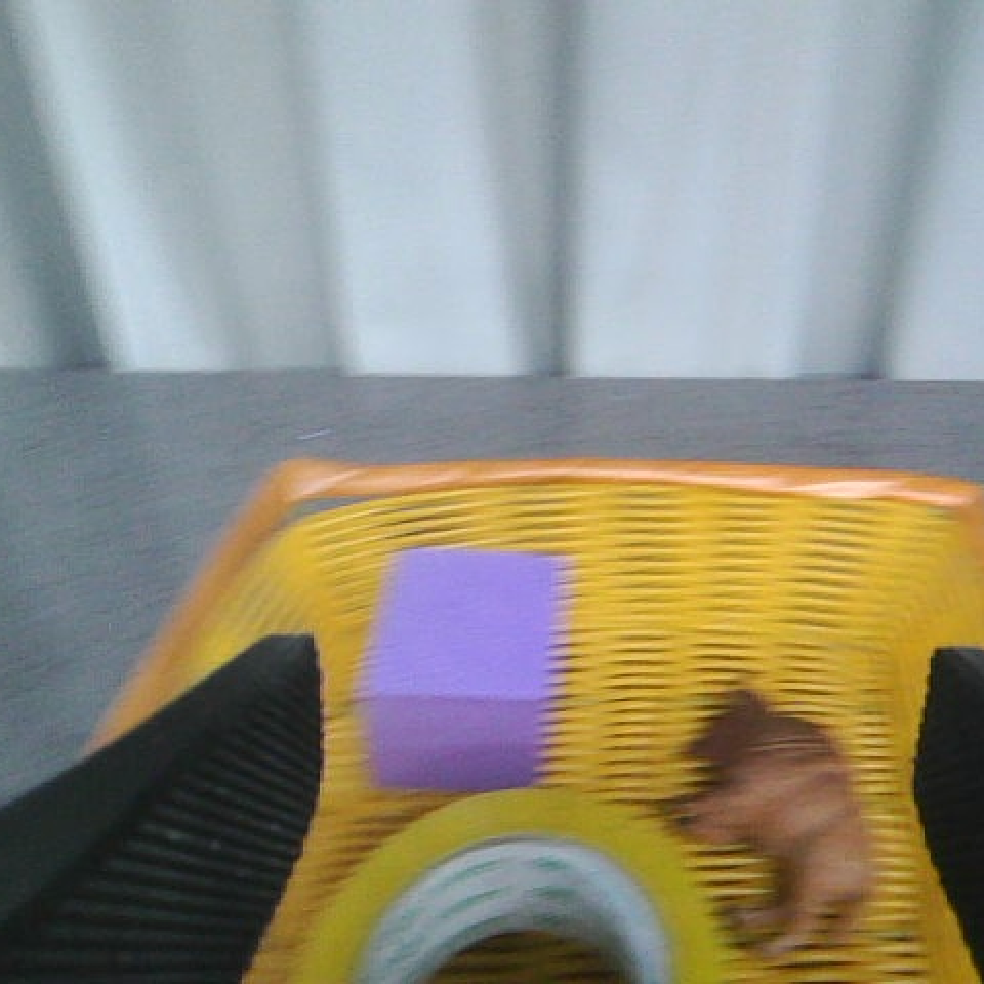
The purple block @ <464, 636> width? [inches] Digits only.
2.3
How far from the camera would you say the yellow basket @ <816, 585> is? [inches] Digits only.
16.4
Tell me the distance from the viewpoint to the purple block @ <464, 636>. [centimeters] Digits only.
33.6
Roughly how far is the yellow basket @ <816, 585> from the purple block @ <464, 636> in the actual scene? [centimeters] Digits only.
15.5
